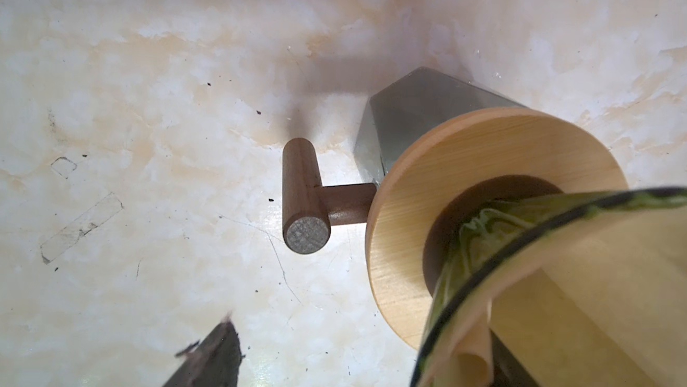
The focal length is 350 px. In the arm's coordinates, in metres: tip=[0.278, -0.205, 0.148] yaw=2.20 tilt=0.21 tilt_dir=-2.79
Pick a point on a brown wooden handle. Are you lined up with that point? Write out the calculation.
Brown wooden handle: at (300, 195)
Going straight down, the gripper lands at: (330, 169)
Gap right in the picture ≈ -0.014 m
Gap up in the picture ≈ 0.018 m, after correcting for the viewing angle (in raw pixels, the point is below the landing spot)
Picture right, in the arm's axes = (cos(yaw), sin(yaw)) = (cos(2.20), sin(2.20)) = (-0.589, 0.808)
Picture up, in the arm's axes = (-sin(yaw), cos(yaw)) = (-0.808, -0.589)
Move = gap right * picture right + gap up * picture up = -0.014 * (-0.589, 0.808) + 0.018 * (-0.808, -0.589) = (-0.006, -0.022) m
Target = tip + move = (0.278, -0.205) + (-0.006, -0.022) = (0.272, -0.227) m
Distance to move = sqrt((-0.006)^2 + (-0.022)^2) = 0.023 m
Lined up (within 0.02 m)? 0.023 >= 0.02, so no
